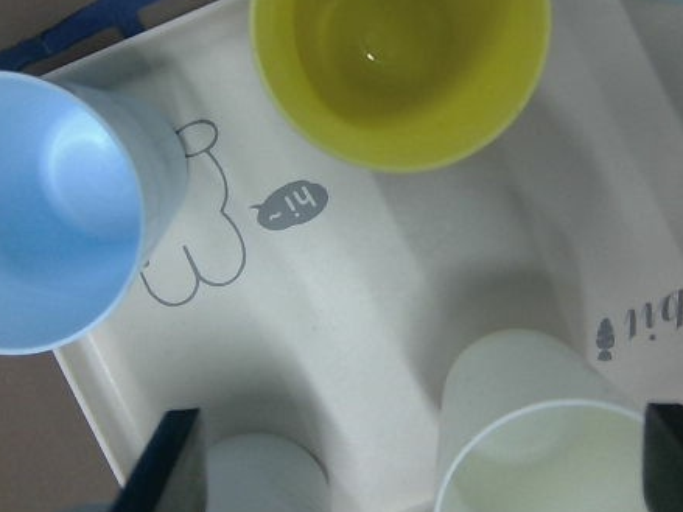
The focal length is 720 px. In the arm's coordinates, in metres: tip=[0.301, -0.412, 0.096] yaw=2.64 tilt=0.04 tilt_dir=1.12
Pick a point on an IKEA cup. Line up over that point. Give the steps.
IKEA cup: pixel (19, 192)
Where the gripper would land: (398, 284)
Error right in the picture ≈ -0.125 m
Error up in the picture ≈ 0.038 m
Picture right, in the arm's axes = (cos(yaw), sin(yaw)) = (cos(2.64), sin(2.64)) = (-0.877, 0.481)
Picture up, in the arm's axes = (-sin(yaw), cos(yaw)) = (-0.481, -0.877)
Move = error right × picture right + error up × picture up = -0.125 × (-0.877, 0.481) + 0.038 × (-0.481, -0.877) = (0.091, -0.093) m
Target = tip + move = (0.301, -0.412) + (0.091, -0.093) = (0.392, -0.505) m
Distance to move = √(0.091² + (-0.093)²) = 0.130 m
Lined up before the move (within 0.02 m)? 0.130 ≥ 0.02, so no
